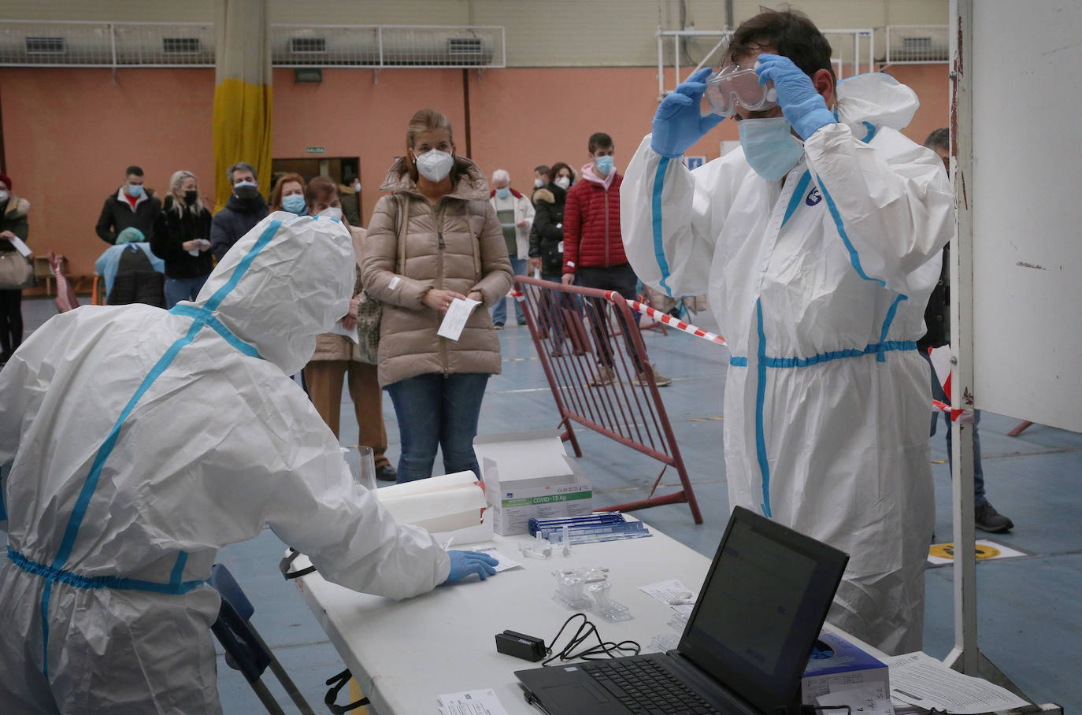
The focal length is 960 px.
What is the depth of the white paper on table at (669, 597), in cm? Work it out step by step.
Endpoints: (641, 586), (688, 615)
Physical size ≈ 10.6 cm
Apparent size = √((688 − 641)² + (615 − 586)²) = 55 px
Distance = focal length × physical size ÷ apparent size = 960 × 10.6 ÷ 55 = 185.0 cm
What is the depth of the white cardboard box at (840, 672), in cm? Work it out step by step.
Endpoints: (801, 681), (889, 680)
Physical size ≈ 12.2 cm
Apparent size = √((889 − 801)² + (681 − 680)²) = 88 px
Distance = focal length × physical size ÷ apparent size = 960 × 12.2 ÷ 88 = 133.1 cm
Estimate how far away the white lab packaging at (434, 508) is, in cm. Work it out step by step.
Endpoints: (382, 505), (483, 488)
Physical size ≈ 23.2 cm
Apparent size = √((483 − 382)² + (505 − 488)²) = 102 px
Distance = focal length × physical size ÷ apparent size = 960 × 23.2 ÷ 102 = 218.4 cm
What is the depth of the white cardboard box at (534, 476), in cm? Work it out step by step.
Endpoints: (503, 434), (527, 535)
Physical size ≈ 25.2 cm
Apparent size = √((527 − 503)² + (535 − 434)²) = 104 px
Distance = focal length × physical size ÷ apparent size = 960 × 25.2 ÷ 104 = 232.6 cm
